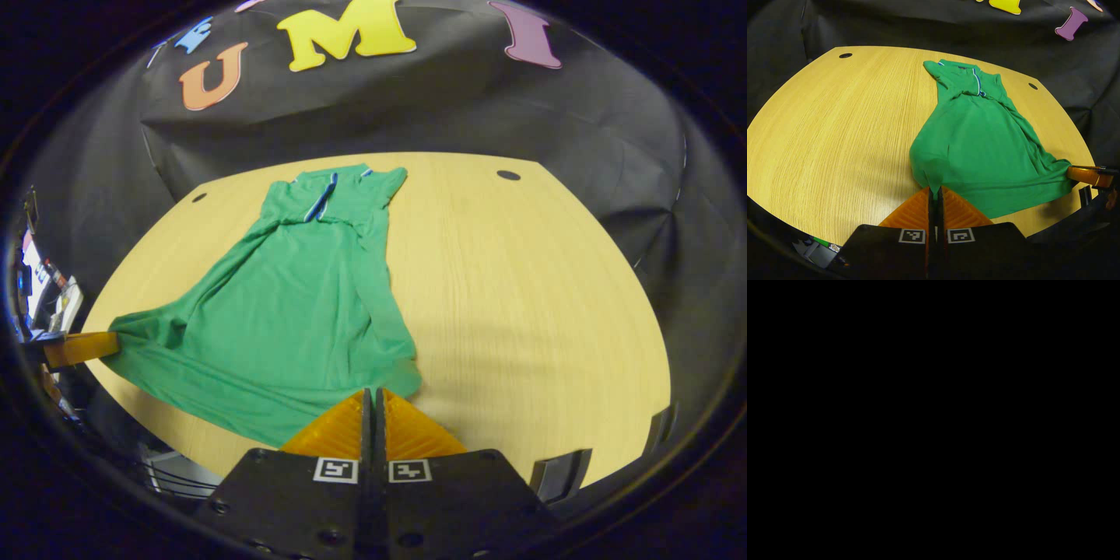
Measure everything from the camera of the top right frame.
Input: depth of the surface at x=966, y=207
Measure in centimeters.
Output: 10.0 cm.
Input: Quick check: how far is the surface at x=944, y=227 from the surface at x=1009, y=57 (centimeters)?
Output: 73.8 cm.
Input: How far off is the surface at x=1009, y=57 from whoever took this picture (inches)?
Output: 18.8 in.
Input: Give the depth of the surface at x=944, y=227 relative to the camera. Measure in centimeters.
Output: 7.6 cm.
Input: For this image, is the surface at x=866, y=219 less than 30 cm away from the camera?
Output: Yes.
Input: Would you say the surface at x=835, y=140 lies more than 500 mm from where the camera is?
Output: No.
